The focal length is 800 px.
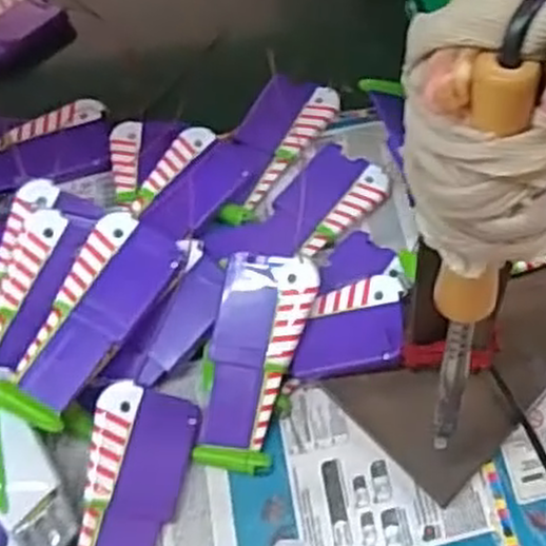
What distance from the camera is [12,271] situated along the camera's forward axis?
1.611 feet

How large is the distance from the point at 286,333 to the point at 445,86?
0.259 m

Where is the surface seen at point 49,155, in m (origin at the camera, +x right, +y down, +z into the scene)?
(-0.138, -0.076, 0.538)

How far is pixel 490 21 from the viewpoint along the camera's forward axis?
0.672 ft

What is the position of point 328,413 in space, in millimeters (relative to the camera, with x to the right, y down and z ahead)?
(34, 81, 468)

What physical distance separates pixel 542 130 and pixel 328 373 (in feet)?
0.865

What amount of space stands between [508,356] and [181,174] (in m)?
0.233

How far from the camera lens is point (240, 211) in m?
0.521

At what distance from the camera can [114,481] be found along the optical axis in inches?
17.57

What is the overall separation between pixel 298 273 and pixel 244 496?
125 millimetres

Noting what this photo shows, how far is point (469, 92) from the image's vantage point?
0.696 ft

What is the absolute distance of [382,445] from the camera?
455 millimetres

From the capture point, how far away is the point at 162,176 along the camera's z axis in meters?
0.519

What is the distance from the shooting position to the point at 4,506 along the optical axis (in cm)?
43.9

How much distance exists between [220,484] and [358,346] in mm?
106

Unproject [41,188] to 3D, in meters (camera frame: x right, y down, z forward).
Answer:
(-0.135, -0.052, 0.513)

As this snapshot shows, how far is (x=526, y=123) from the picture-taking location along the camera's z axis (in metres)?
0.214

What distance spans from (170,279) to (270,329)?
68 mm
